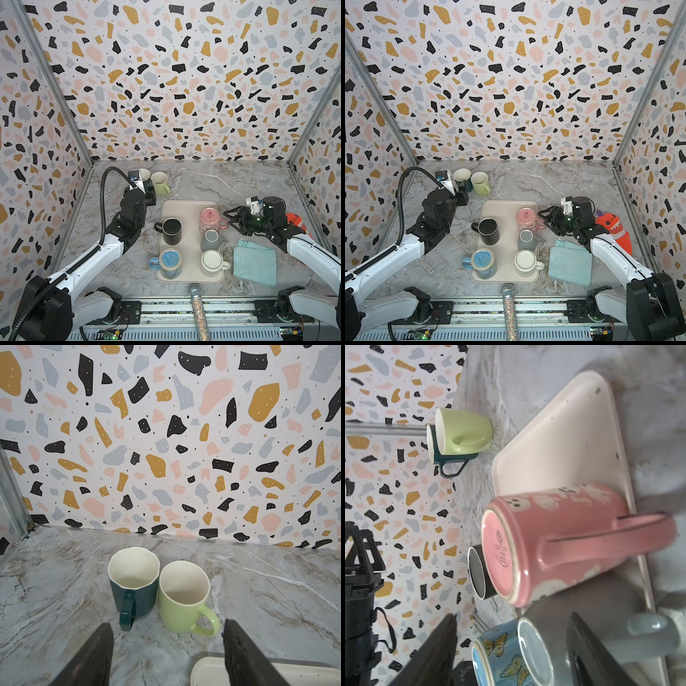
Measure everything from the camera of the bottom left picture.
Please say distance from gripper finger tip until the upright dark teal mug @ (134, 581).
About 28 cm.
